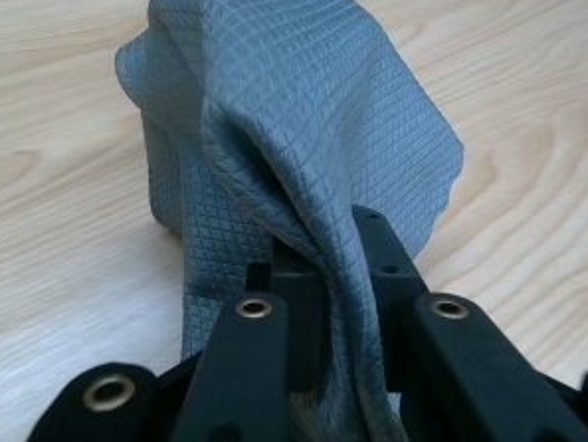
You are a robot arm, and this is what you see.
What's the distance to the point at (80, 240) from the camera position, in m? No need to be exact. About 0.15 m
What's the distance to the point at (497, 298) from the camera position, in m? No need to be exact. About 0.17 m
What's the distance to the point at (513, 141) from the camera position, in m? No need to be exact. About 0.22 m
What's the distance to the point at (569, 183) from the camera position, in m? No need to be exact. About 0.21 m
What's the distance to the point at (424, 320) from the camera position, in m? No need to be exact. About 0.07 m
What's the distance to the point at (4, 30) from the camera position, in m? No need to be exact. About 0.20 m
